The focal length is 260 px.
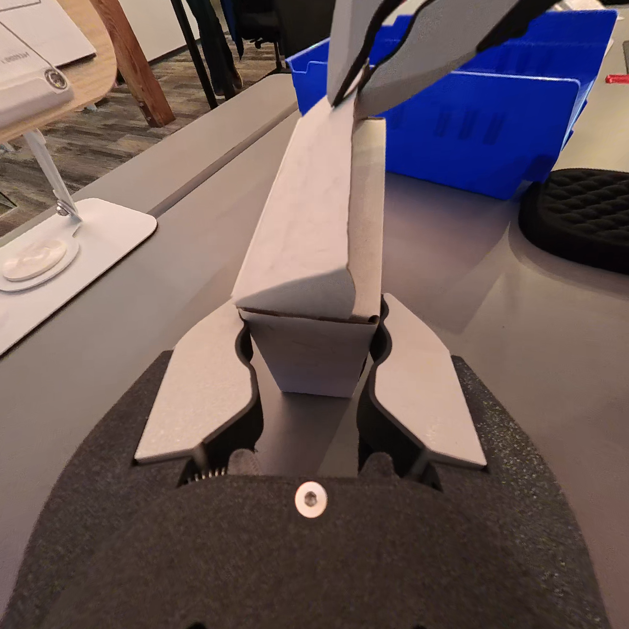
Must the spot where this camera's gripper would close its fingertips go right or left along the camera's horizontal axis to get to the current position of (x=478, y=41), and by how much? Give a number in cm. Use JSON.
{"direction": "right", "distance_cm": 6.3}

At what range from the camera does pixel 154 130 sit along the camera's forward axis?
2.40 m

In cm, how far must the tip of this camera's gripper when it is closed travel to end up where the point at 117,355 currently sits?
18.4

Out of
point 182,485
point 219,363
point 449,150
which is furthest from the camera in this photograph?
point 449,150

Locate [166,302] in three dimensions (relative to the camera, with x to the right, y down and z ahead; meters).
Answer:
(-0.139, -0.012, 0.247)

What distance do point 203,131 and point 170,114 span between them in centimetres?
273.8

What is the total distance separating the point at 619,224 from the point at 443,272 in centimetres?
14.6

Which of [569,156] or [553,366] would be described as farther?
[569,156]

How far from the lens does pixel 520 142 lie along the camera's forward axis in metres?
0.23

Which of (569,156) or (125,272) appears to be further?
(569,156)

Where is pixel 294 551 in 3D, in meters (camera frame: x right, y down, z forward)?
(-0.003, 0.039, 0.043)

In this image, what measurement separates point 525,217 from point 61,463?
1.379ft

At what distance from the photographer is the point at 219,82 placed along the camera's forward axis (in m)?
2.44

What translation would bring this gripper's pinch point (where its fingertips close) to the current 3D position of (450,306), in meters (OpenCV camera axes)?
(0.112, 0.002, 0.070)

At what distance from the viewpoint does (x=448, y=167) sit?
28.7 centimetres

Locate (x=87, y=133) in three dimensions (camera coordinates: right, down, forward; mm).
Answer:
(-2203, -1752, 2558)

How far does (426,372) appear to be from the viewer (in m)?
0.08

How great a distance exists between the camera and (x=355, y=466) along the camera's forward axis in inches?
6.21

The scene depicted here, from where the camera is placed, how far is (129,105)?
2.90 m

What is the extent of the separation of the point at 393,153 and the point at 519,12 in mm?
232

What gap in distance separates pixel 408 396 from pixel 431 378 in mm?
11

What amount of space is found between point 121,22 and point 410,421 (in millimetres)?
3203

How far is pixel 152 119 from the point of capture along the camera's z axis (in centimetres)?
238.4

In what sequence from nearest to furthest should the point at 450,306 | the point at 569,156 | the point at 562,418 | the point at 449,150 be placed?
the point at 562,418
the point at 450,306
the point at 449,150
the point at 569,156

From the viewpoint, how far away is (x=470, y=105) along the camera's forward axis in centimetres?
23.4

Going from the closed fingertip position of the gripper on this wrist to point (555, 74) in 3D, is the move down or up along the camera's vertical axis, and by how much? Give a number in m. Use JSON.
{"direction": "up", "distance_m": 0.285}

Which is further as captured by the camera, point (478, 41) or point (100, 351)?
point (100, 351)
